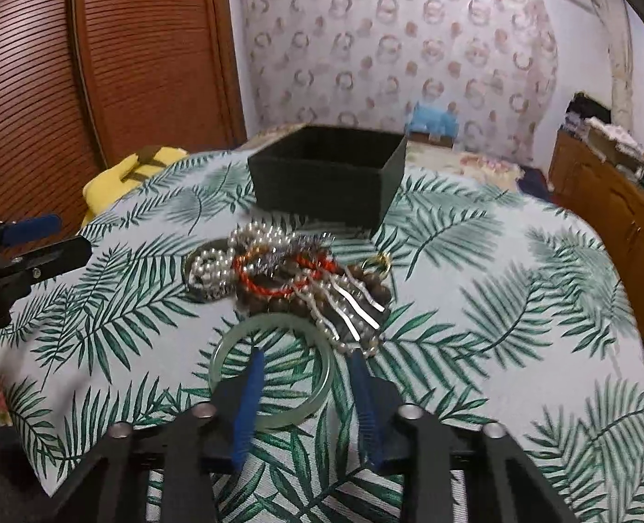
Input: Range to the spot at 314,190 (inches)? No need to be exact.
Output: Around 10 in
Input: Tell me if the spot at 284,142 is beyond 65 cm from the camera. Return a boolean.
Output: False
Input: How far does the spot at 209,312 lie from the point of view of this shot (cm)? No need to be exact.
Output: Around 19 cm
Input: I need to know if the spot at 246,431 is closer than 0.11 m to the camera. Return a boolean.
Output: True
